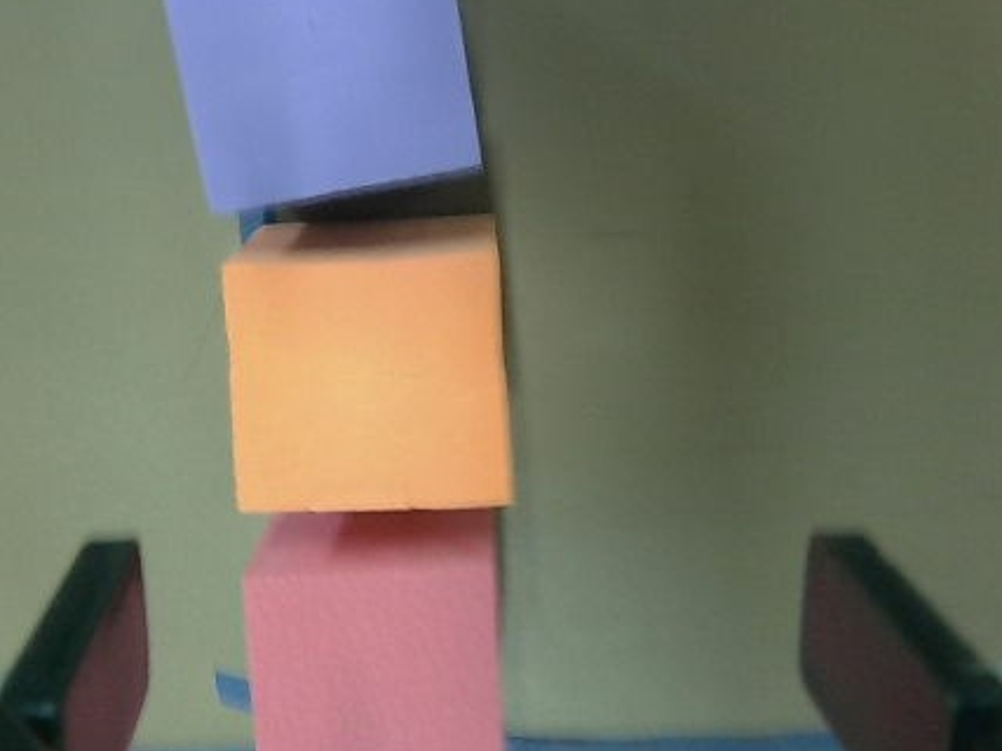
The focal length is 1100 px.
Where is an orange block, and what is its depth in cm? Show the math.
Position in the image: (367, 369)
Endpoints: (231, 374), (500, 359)
Apparent span = √((500 - 231)² + (374 - 359)²) = 269 px
Actual span ≈ 5.9 cm
Depth = focal length · actual span / apparent span = 1100 · 5.9 / 269 = 24.1 cm
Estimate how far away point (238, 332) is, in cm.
24.0
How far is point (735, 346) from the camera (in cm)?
28.8
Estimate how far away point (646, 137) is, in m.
0.28
